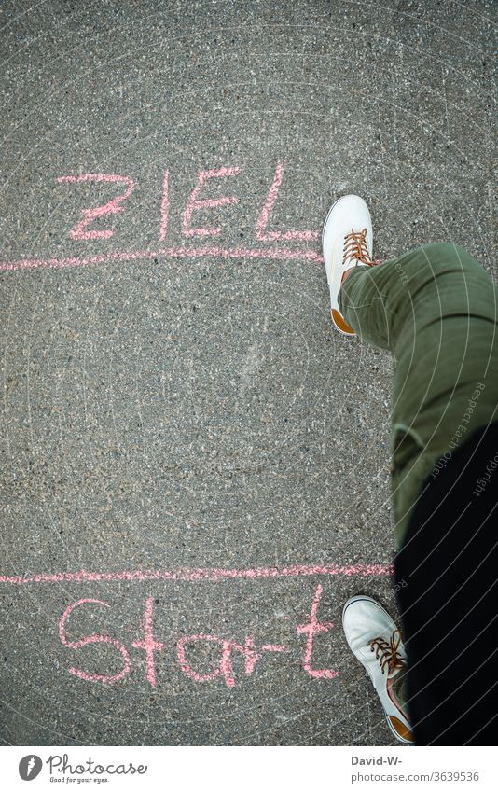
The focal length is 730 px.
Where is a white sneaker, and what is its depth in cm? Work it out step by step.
Location: (378, 655)
Opposite edges: (359, 597), (408, 743)
Apparent size = √((408 - 359)² + (743 - 597)²) = 154 px
Physical size ≈ 28.0 cm
Depth = focal length · physical size / apparent size = 730 · 28.0 / 154 = 132.7 cm
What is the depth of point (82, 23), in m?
1.356
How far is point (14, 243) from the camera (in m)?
1.365
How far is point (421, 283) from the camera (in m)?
1.069
